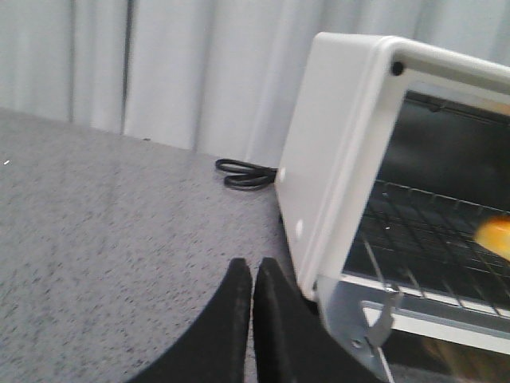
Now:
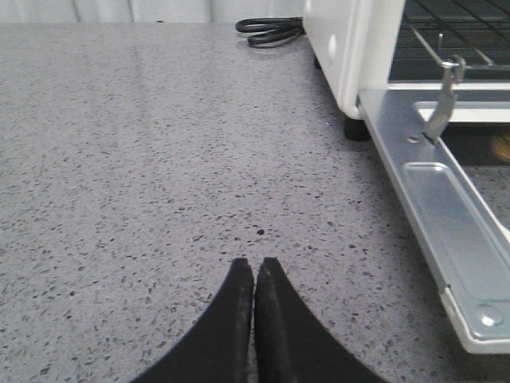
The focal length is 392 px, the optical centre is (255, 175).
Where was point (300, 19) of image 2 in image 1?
[274, 172]
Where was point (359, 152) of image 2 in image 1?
hidden
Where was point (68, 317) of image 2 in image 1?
out of view
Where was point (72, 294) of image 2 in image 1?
out of view
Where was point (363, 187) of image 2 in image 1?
hidden
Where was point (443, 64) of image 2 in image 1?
[387, 287]
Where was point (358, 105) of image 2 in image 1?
[314, 289]
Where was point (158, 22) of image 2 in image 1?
[145, 140]
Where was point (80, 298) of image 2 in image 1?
out of view
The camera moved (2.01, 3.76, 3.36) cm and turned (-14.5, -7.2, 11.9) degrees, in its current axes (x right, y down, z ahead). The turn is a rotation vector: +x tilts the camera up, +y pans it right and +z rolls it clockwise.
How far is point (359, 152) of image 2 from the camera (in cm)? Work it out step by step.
Match in image 1: hidden, so can't triangulate
Estimated depth ≈ 25.9 cm
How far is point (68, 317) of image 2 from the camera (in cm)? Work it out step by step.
Match in image 1: out of view, so can't triangulate
Estimated depth ≈ 15.9 cm
